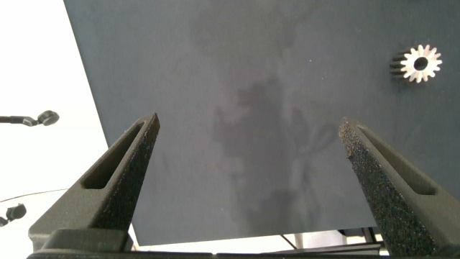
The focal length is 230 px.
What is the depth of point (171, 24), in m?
0.318
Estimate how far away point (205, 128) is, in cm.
34.4
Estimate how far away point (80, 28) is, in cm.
33.6
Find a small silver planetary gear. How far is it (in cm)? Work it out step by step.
Pixel: (414, 65)
Endpoints: (409, 50), (424, 80)
Size in pixels = sqrt((424 - 409)^2 + (80 - 50)^2) = 34 px
Real size ≈ 4.0 cm
Distance from the camera = focal length * real size / size in pixels = 230 * 4.0 / 34 = 27.1 cm
